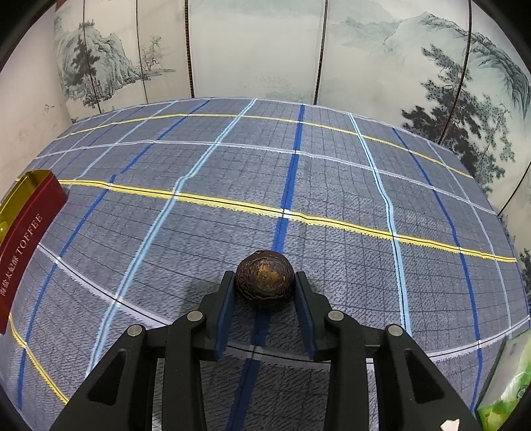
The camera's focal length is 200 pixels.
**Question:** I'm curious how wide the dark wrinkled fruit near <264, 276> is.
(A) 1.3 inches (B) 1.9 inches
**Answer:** A

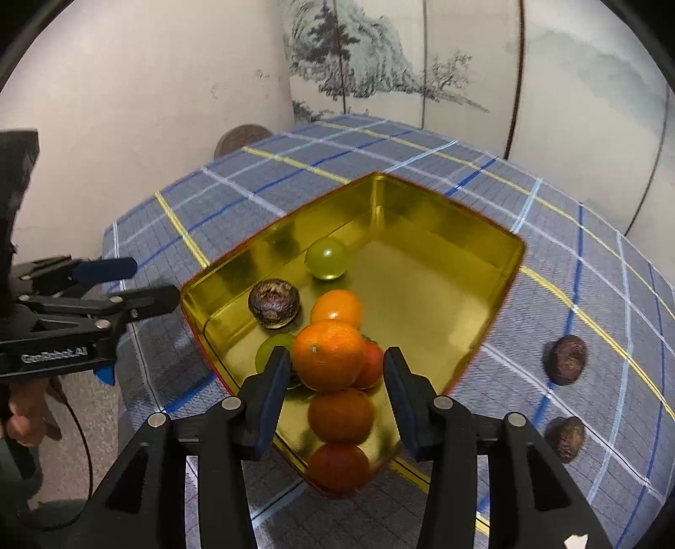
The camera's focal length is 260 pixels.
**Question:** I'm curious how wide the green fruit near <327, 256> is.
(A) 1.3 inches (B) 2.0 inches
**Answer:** A

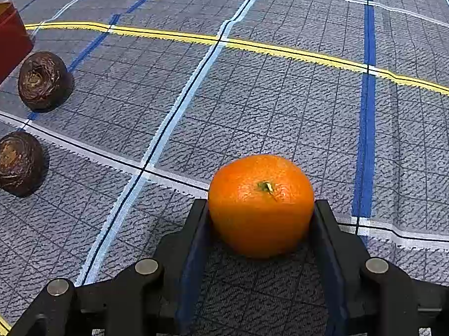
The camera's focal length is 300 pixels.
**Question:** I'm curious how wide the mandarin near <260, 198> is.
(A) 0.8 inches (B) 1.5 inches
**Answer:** B

